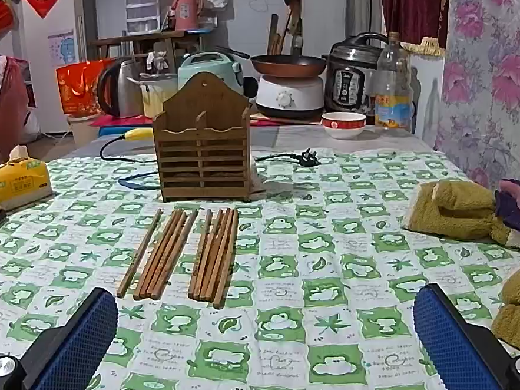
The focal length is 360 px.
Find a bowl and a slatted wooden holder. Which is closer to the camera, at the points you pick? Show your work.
Bowl: pixel (340, 124), depth: about 92.1 cm
Slatted wooden holder: pixel (202, 127), depth: about 54.3 cm
Depths: 54.3 < 92.1
Closer: slatted wooden holder
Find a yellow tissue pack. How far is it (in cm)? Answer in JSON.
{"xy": [16, 183], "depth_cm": 52.6}
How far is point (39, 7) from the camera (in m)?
2.106
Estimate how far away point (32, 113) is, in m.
2.541
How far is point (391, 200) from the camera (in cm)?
55.6
